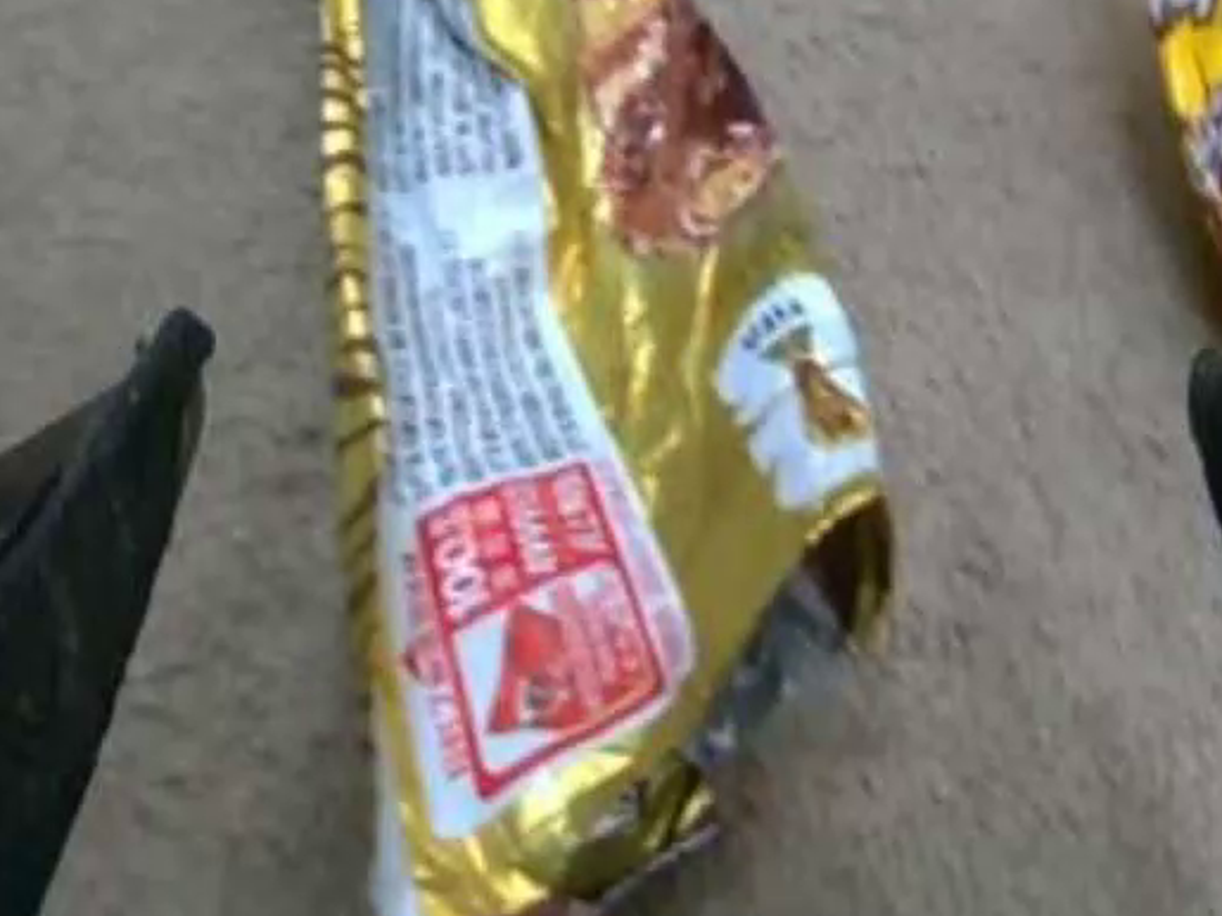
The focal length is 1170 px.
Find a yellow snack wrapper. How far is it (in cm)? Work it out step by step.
Pixel: (611, 492)
Opposite edges: (333, 298), (813, 254)
Apparent size = √((813 − 333)² + (298 − 254)²) = 482 px
True size ≈ 6.7 cm
Depth = focal length × true size ÷ apparent size = 1170 × 6.7 ÷ 482 = 16.3 cm
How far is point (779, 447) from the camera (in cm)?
14.1
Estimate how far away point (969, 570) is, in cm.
18.8
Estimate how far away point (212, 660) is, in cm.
15.2
